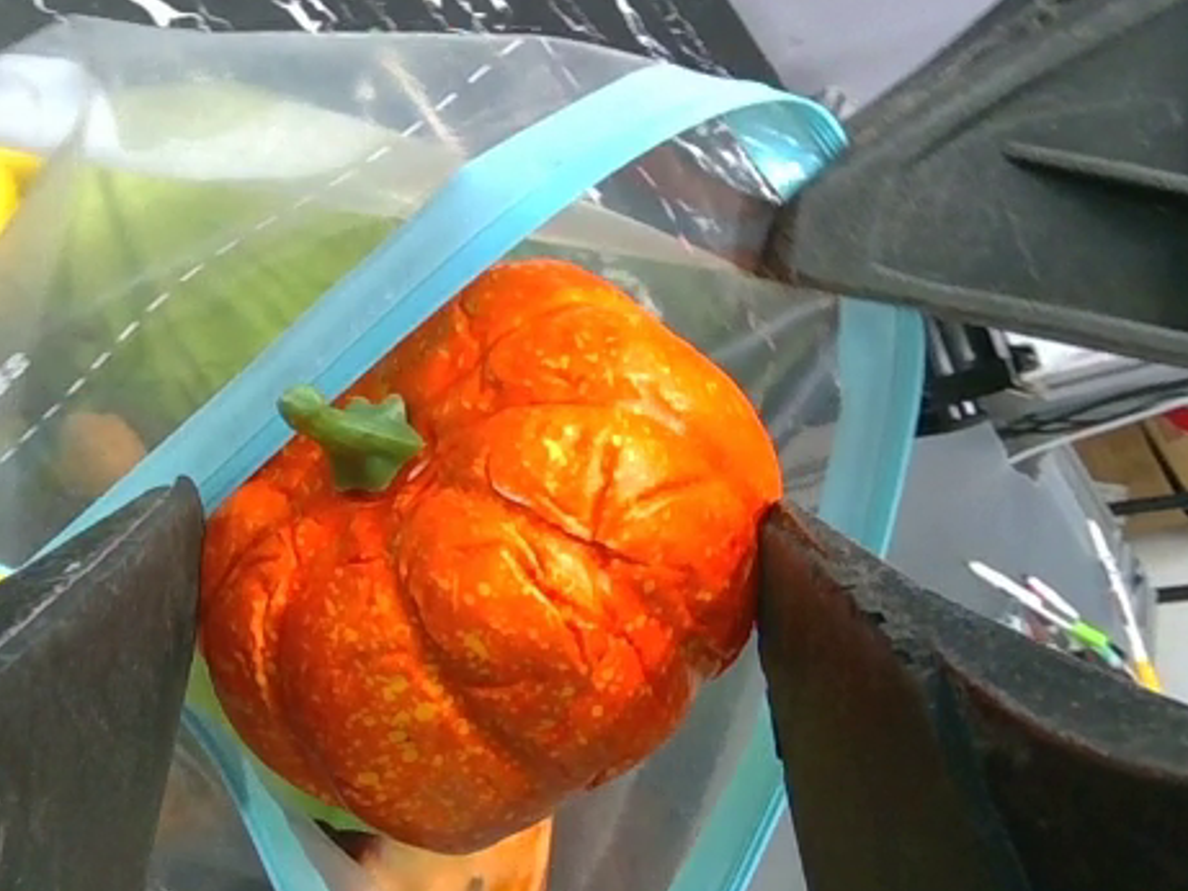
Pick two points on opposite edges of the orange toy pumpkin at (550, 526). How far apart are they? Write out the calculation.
True size ≈ 7.0 cm
Endpoints: (276, 770), (725, 371)
Apparent size = sqrt((725 - 276)^2 + (770 - 371)^2) = 601 px
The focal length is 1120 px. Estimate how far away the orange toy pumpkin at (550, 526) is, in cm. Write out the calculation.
Distance = focal length * true size / apparent size = 1120 * 7.0 / 601 = 13.0 cm
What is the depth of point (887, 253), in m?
0.149
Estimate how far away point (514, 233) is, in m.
0.130
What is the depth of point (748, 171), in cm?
15.1
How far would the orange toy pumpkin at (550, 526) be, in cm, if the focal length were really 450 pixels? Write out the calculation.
Distance = focal length * true size / apparent size = 450 * 7.0 / 601 = 5.2 cm
